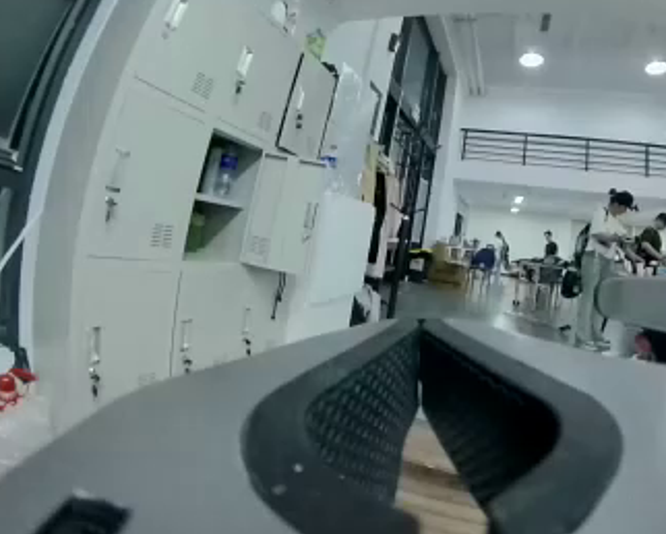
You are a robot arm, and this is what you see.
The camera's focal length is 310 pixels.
> From where this photo was taken, how far away is pixel (199, 270)?
a) 1.018 m
b) 1.854 m
c) 6.144 m
d) 3.375 m
a)
> Depth estimate for pixel (135, 27), please.
a) 0.390 m
b) 0.996 m
c) 1.591 m
d) 0.624 m
d)
> Figure out whether pixel (313, 168) or pixel (499, 123) is nearer the camera.
a) pixel (313, 168)
b) pixel (499, 123)
a)
> I'm trying to figure out how much farther back pixel (387, 52) is than pixel (154, 7). Any idea?
a) 1.945 m
b) 2.788 m
a)
> Let me know whether pixel (286, 61) is farther from the camera than 0.6 m.
a) No
b) Yes
b)
> distance from pixel (154, 7) to pixel (387, 52)?
a) 15.447 m
b) 4.737 m
c) 8.554 m
d) 2.623 m
d)
> How far apart are pixel (135, 27) and pixel (499, 123) in real space, point to point?
a) 6.090 m
b) 3.439 m
a)
> If you stretched a string from pixel (313, 168) straight to pixel (199, 270), how long would it be?
a) 1.027 m
b) 0.510 m
c) 0.253 m
b)
